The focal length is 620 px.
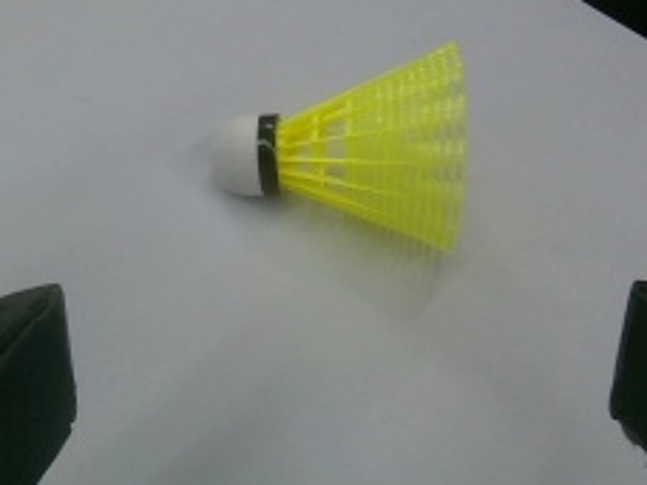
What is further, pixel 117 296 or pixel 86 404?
pixel 117 296

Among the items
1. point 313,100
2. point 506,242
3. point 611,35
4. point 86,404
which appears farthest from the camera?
point 611,35

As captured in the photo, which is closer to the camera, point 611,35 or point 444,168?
point 444,168

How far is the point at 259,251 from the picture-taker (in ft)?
0.661

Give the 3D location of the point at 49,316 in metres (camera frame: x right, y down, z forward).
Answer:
(-0.040, 0.011, 0.086)

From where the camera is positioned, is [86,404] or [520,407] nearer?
[86,404]

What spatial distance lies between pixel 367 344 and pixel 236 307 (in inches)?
1.63

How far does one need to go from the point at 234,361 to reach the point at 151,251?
0.151ft

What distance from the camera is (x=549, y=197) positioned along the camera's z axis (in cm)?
25.1

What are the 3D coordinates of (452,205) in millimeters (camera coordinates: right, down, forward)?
(39, -11, 191)

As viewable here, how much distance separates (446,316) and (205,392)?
0.083m

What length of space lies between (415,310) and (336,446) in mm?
55

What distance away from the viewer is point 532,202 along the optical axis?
9.70 inches

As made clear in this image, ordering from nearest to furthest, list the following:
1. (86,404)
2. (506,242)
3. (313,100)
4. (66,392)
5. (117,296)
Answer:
(66,392), (86,404), (117,296), (506,242), (313,100)

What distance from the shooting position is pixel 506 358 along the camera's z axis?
19.7 centimetres

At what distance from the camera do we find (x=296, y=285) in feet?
0.646

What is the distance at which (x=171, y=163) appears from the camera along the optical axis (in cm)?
21.7

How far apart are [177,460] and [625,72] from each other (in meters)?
0.289

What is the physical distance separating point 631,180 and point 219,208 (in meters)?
0.176

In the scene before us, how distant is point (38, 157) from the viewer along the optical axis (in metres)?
0.205

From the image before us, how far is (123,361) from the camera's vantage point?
167mm

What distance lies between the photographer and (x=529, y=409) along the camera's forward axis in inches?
7.39

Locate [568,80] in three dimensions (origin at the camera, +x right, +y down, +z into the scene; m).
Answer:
(0.117, -0.077, 0.306)
